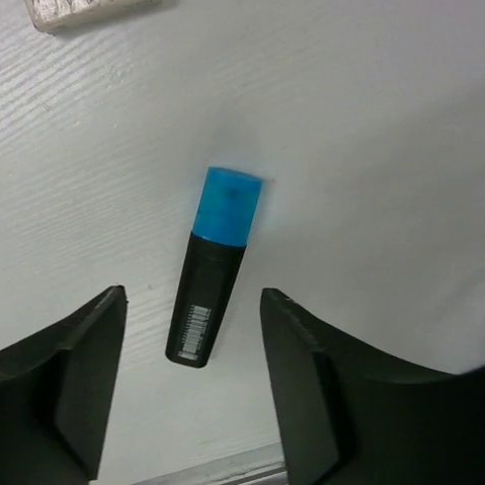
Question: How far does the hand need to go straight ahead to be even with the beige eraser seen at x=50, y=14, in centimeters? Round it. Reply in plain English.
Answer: Approx. 9cm.

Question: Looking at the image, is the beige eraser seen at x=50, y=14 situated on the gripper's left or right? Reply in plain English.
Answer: Left, no doubt.

